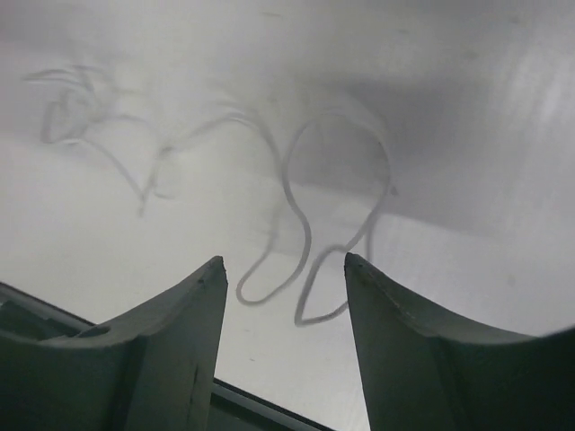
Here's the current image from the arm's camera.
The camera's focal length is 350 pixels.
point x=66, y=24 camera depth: 19.8 centimeters
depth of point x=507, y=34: 12.5 centimeters
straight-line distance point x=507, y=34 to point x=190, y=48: 13.9 centimeters
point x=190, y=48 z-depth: 17.5 centimeters
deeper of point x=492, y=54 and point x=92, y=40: point x=92, y=40
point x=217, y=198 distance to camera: 20.9 centimeters
